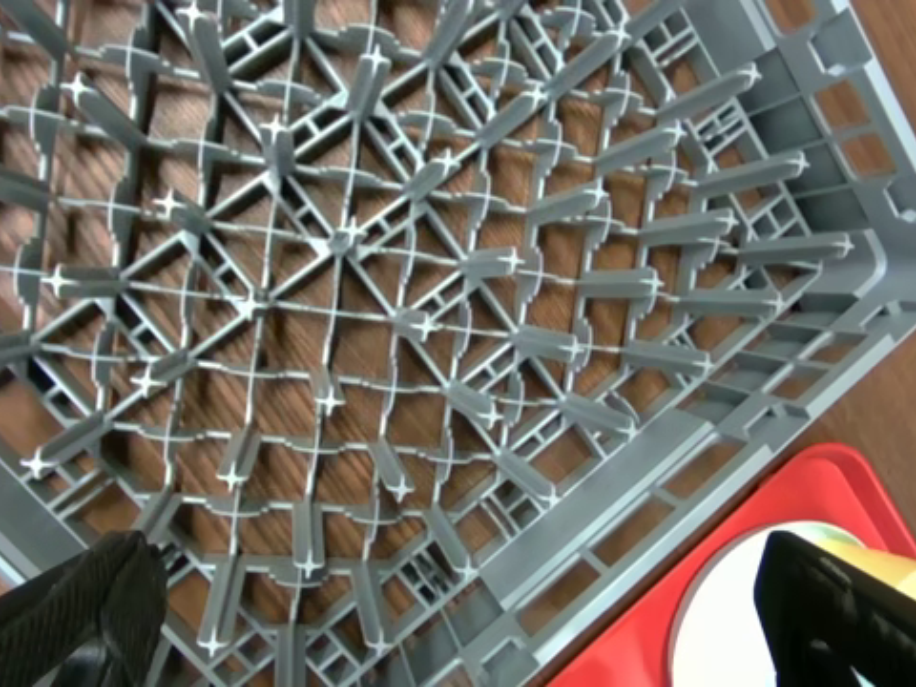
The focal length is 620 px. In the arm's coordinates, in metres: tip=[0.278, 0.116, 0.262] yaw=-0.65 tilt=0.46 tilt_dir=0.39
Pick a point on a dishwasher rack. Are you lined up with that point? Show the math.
Dishwasher rack: at (344, 287)
Spot straight below the gripper: (345, 374)
Gap right in the image ≈ 0.000 m
Gap up in the image ≈ 0.050 m
Image right, in the arm's axes = (cos(yaw), sin(yaw)) = (cos(-0.65), sin(-0.65)) = (0.796, -0.605)
Image up, in the arm's axes = (-sin(yaw), cos(yaw)) = (0.605, 0.796)
Move = gap right × image right + gap up × image up = 0.000 × (0.796, -0.605) + 0.050 × (0.605, 0.796) = (0.030, 0.040) m
New position = tip + move = (0.278, 0.116) + (0.030, 0.040) = (0.308, 0.156) m
Length of the move = √(0.030² + 0.040²) = 0.050 m
Lined up (within 0.02 m)? 0.050 ≥ 0.02, so no
